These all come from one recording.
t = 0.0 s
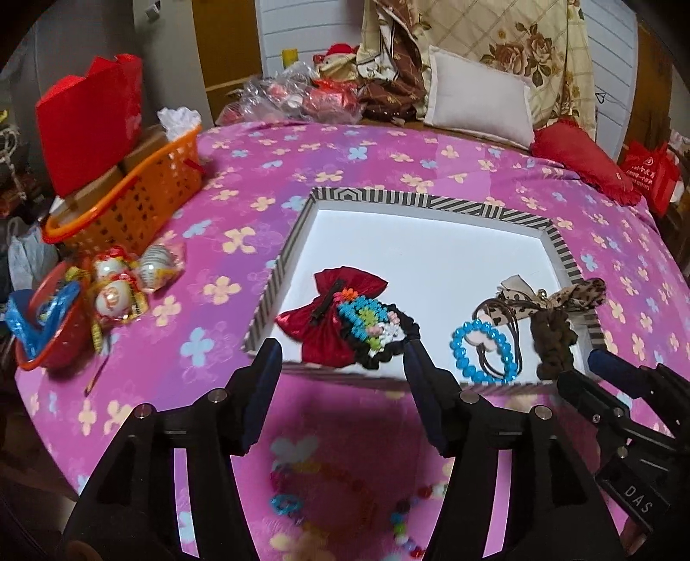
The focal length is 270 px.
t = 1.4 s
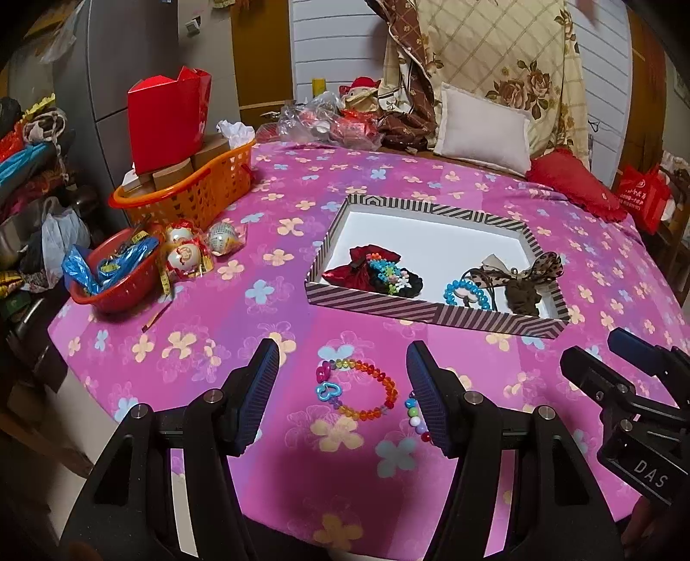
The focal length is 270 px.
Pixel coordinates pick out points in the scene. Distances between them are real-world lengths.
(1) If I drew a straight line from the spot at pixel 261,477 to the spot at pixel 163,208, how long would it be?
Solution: 40.4 cm.
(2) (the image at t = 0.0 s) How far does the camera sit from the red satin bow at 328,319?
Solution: 21.8 cm.
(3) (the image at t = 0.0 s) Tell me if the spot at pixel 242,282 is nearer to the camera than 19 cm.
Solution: Nope.
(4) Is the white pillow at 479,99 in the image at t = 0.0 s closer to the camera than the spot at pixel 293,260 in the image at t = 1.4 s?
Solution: Nope.
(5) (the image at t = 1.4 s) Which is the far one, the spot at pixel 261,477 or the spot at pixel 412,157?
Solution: The spot at pixel 412,157.
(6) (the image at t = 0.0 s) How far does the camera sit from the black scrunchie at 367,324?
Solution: 20.7 cm.
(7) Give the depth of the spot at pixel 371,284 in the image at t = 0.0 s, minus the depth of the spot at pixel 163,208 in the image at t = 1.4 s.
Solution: -10.6 cm.
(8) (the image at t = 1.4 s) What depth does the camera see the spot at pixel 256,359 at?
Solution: 9.9 cm.
